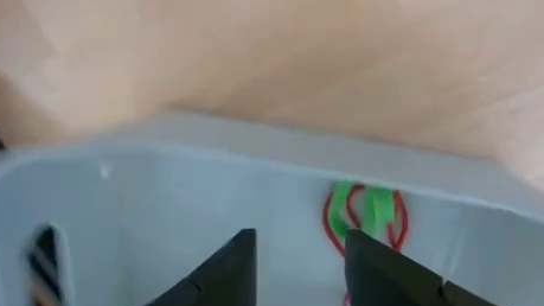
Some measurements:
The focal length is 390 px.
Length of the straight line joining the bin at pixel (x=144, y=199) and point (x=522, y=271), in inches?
7.4

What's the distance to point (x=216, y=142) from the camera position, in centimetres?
12.8

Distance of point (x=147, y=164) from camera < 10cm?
No.

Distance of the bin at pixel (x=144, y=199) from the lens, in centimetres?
19.3

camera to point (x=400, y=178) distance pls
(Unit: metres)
0.121

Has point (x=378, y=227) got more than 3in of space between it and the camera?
Yes.

